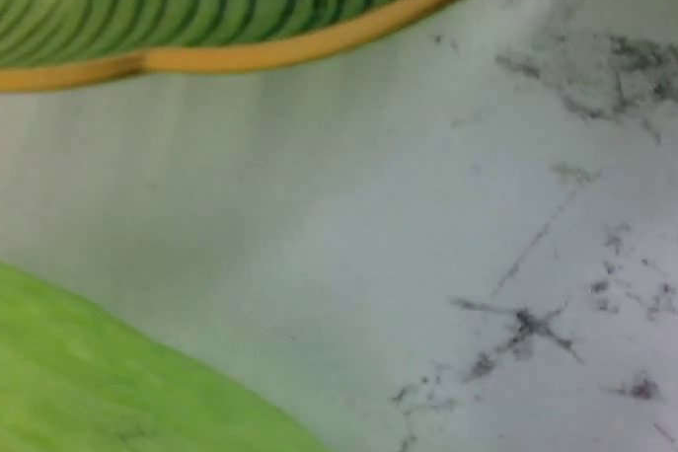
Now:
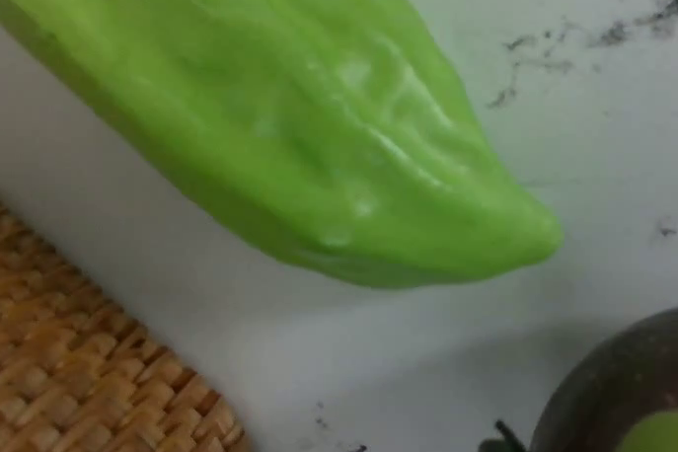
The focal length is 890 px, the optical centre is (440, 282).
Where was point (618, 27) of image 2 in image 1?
[483, 358]
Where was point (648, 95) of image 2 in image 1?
[531, 413]
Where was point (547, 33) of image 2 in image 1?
[424, 378]
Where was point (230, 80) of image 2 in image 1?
out of view
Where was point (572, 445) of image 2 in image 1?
out of view
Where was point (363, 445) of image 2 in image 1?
out of view
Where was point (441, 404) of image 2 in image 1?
out of view
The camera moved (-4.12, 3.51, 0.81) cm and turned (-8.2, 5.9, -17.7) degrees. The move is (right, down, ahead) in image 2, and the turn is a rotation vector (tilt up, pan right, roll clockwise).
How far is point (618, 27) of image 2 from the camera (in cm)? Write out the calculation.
Same point in image 1: (483, 358)
Lens distortion: small
With the camera's turn undone = (483, 358) rotated by (8.2, -5.9, 17.7) degrees = (387, 228)
Disparity in x = 387 - 618 = -231 px
Pixels from centre = 387 - 440 = -53 px
Depth = (focal length * move right - pixels from centre * move ahead) / disparity = (890 * (-4.12) - (-53) * 0.81) / (-231) = (-3666.8 - (-42.93)) / (-231) = -3623.87 / (-231) = 15.7 cm
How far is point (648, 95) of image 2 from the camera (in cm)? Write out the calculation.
Same point in image 1: (531, 413)
Lens distortion: small
With the camera's turn undone = (531, 413) rotated by (8.2, -5.9, 17.7) degrees = (416, 293)
Disparity in x = 416 - 648 = -232 px
Pixels from centre = 416 - 440 = -24 px
Depth = (focal length * move right - pixels from centre * move ahead) / disparity = (890 * (-4.12) - (-24) * 0.81) / (-232) = (-3666.8 - (-19.44)) / (-232) = -3647.36 / (-232) = 15.7 cm
